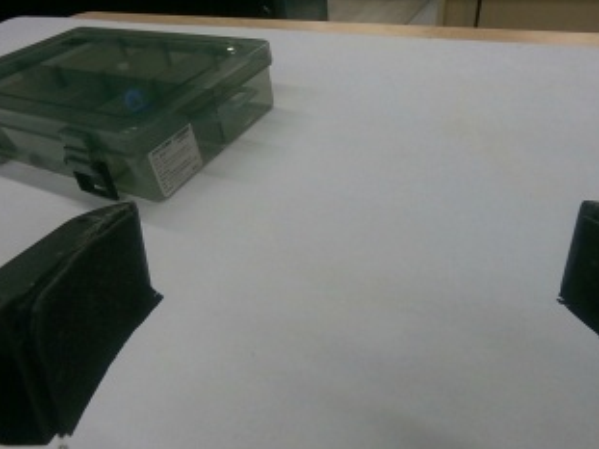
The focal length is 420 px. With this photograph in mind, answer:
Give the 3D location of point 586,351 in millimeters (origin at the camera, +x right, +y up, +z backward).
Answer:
(100, -44, -139)

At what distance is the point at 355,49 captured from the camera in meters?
0.39

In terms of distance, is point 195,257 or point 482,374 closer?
point 482,374

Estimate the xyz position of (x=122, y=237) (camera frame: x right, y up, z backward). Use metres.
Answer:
(-0.034, -0.003, -0.084)

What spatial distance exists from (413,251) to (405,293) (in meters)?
0.03

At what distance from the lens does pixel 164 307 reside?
0.599 feet

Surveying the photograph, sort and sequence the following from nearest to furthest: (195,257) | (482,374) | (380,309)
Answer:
1. (482,374)
2. (380,309)
3. (195,257)

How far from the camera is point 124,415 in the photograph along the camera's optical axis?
14.9 cm

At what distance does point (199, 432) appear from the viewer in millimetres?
140

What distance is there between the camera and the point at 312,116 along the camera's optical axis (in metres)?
0.30

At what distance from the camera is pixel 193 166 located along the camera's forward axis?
10.02 inches

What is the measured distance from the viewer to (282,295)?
0.585 feet

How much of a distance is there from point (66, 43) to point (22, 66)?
0.04m

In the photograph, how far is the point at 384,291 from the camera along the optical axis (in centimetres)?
17.2

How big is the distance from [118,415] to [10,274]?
10.5cm

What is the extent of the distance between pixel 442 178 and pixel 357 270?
0.08m

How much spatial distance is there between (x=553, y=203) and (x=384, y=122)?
0.12 metres

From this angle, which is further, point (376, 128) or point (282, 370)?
point (376, 128)

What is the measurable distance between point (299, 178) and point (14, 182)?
18.5cm

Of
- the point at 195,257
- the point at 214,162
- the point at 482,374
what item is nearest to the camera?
the point at 482,374

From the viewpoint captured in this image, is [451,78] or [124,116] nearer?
[124,116]

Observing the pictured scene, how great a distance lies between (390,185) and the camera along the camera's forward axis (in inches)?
8.91

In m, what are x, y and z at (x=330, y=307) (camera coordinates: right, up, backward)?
(0.013, -0.034, -0.170)
